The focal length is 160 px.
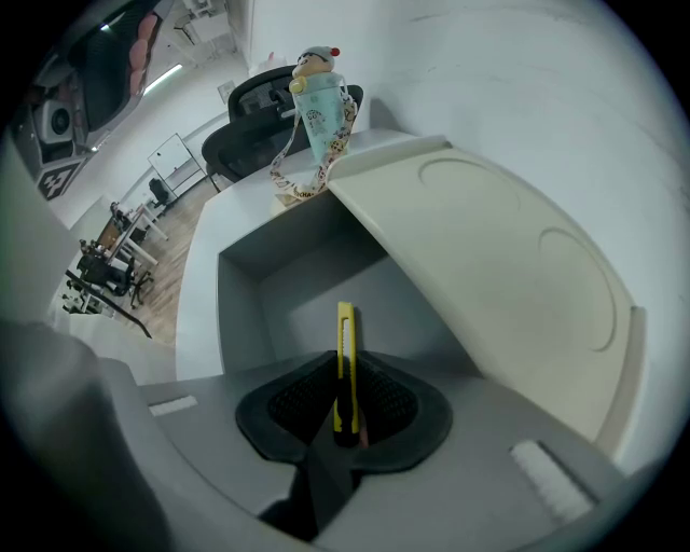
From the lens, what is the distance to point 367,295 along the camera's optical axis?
13.0 centimetres

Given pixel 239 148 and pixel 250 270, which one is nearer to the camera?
pixel 250 270

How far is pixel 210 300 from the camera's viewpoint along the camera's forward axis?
0.165 metres

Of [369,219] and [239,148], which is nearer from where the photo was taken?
[369,219]

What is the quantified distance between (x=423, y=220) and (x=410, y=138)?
16.34 inches

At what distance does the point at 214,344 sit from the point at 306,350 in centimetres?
11.1

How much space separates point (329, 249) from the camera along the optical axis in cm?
16.0

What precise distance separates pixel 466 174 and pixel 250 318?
8.02 inches

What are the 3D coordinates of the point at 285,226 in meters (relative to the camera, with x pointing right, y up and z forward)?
(-0.051, 0.036, 0.126)

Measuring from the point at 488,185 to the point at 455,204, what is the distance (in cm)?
4.5

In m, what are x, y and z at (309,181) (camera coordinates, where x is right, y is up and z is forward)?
(-0.067, 0.162, 0.269)

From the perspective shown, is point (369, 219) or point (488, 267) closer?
point (488, 267)

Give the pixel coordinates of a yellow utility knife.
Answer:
(343, 350)

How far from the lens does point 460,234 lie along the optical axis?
7.2cm

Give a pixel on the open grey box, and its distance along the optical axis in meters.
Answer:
[243, 286], 0.128 meters

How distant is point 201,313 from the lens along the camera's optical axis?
0.514ft

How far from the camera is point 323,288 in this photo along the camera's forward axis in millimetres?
140

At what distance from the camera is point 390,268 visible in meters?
0.138

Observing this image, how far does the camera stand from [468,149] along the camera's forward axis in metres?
0.243
